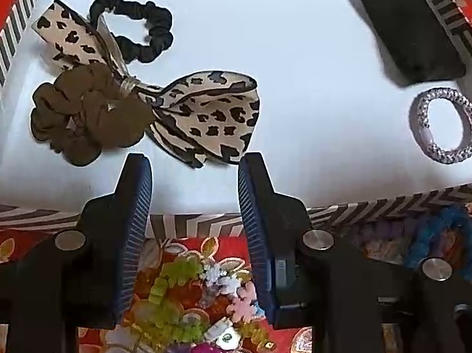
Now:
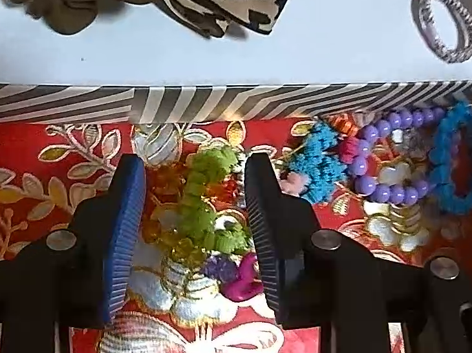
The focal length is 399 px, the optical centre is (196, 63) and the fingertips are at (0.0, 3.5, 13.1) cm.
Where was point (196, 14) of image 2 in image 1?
[180, 149]
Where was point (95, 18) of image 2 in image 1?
[100, 154]
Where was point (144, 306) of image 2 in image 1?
out of view
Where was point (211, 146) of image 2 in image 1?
[186, 257]
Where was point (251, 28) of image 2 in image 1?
[224, 160]
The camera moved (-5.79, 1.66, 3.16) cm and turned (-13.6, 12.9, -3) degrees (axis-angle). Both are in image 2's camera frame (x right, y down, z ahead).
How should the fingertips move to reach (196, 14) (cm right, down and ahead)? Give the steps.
Same point in image 1: (180, 149)
Lens distortion: small
Without the rotation = (180, 149) rotated by (13.6, -12.9, 3) degrees = (87, 51)
Parallax in x = 87 - 196 = -109 px
Pixels from centre = 87 - 196 = -109 px
Depth = (focal length * move right - pixels from centre * move ahead) / parallax = (399 * (-5.79) - (-109) * 3.16) / (-109) = (-2310.21 - (-344.44)) / (-109) = -1965.77 / (-109) = 18.0 cm
Right of the camera = (x - centre x) * depth / focal length = (196 - 196) * 18.0 / 399 = 0.0 cm
Down from the camera = (y - centre y) * depth / focal length = (14 - 63) * 18.0 / 399 = -2.2 cm
From the fingertips = (right, down, depth) - fingertips = (0.0, -2.2, 18.0) - (0.0, 3.5, 13.1) = (0.0, -5.7, 4.9) cm
Between the fingers? no
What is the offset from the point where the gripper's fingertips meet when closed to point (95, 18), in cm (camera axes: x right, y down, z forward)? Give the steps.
Same point in image 1: (100, 154)
Lens distortion: small
Without the rotation = (100, 154) rotated by (13.6, -12.9, 3) degrees = (-1, 53)
Parallax in x = -1 - 95 = -96 px
Pixels from centre = -1 - 196 = -197 px
Depth = (focal length * move right - pixels from centre * move ahead) / parallax = (399 * (-5.79) - (-197) * 3.16) / (-96) = (-2310.21 - (-622.52)) / (-96) = -1687.69 / (-96) = 17.6 cm
Right of the camera = (x - centre x) * depth / focal length = (95 - 196) * 17.6 / 399 = -4.5 cm
Down from the camera = (y - centre y) * depth / focal length = (18 - 63) * 17.6 / 399 = -2.0 cm
From the fingertips = (right, down, depth) - fingertips = (-4.5, -2.0, 17.6) - (0.0, 3.5, 13.1) = (-4.5, -5.5, 4.5) cm
Between the fingers? no
